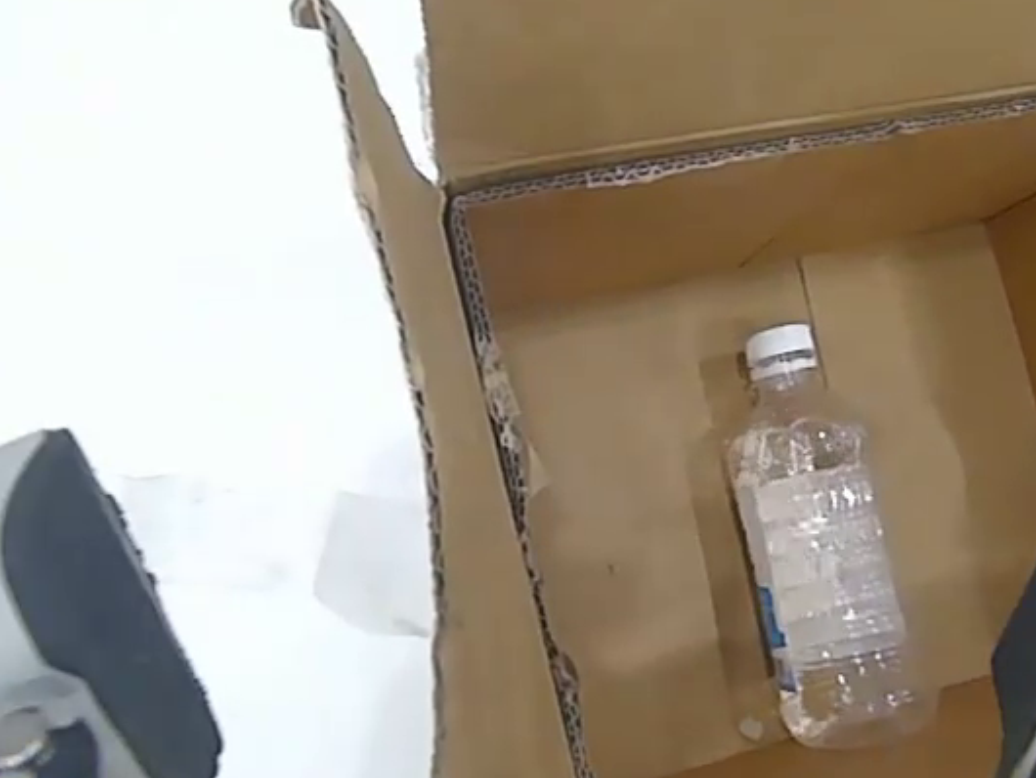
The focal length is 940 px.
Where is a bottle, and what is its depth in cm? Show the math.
Location: (821, 577)
Edges: (759, 330), (865, 741)
Size in pixels = √((865 - 759)² + (741 - 330)²) = 424 px
Real size ≈ 18.2 cm
Depth = focal length × real size / size in pixels = 940 × 18.2 / 424 = 40.3 cm
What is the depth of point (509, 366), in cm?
42.4
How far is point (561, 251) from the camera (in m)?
0.336
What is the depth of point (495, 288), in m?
0.365
